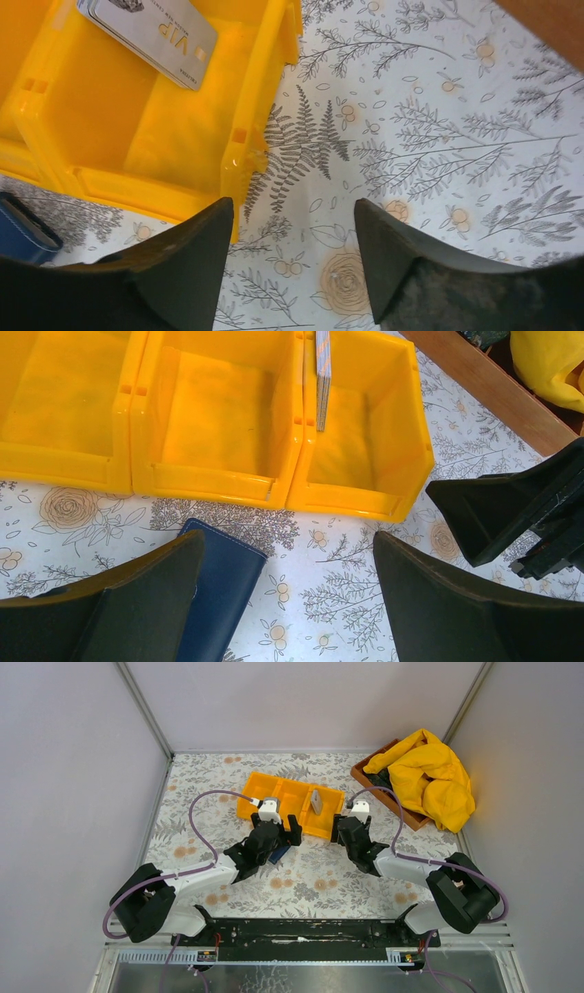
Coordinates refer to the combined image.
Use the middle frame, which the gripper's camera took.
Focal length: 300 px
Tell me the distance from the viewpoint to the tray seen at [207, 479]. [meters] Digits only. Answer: 0.229
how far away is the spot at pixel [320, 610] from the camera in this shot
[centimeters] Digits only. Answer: 26.8
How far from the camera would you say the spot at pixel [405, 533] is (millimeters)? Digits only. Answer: 321
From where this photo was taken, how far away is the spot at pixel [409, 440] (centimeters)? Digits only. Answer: 28.2
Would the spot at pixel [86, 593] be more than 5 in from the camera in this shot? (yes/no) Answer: No.
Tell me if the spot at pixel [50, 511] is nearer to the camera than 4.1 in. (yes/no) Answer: No.
